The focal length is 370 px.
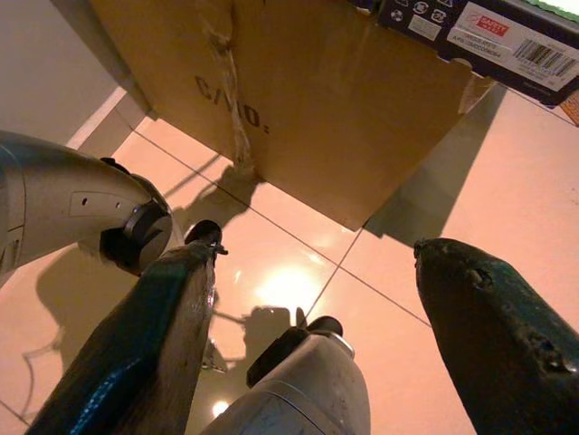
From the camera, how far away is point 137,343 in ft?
0.198

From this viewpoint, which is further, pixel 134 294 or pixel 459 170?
pixel 459 170

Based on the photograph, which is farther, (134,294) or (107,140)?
(107,140)

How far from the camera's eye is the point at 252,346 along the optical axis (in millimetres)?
671

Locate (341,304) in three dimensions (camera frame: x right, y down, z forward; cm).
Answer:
(9.6, 17.5, 69.0)

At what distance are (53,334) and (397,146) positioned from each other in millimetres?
671

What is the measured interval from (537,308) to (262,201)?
2.195ft

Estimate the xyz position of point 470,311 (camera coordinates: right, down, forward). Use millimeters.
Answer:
(37, 20, 73)

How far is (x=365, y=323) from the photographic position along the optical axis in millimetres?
681

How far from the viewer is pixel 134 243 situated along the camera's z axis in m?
0.353

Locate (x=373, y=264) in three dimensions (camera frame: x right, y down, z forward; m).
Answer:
(0.160, 0.099, 0.704)

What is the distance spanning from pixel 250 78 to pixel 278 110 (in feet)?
0.172

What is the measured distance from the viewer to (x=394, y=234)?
2.339ft

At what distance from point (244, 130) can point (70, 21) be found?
308 millimetres

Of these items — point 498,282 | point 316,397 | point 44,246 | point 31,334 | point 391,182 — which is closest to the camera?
point 498,282

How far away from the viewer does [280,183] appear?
0.703 m

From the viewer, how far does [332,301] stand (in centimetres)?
69.2

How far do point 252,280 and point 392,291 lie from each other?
26.7 centimetres

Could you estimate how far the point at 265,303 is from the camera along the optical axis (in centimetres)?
69.1

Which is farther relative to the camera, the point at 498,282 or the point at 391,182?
the point at 391,182

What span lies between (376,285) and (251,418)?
57.7 centimetres

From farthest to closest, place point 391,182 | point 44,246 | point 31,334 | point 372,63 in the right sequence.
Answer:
point 31,334 → point 391,182 → point 372,63 → point 44,246

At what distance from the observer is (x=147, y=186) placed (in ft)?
1.266
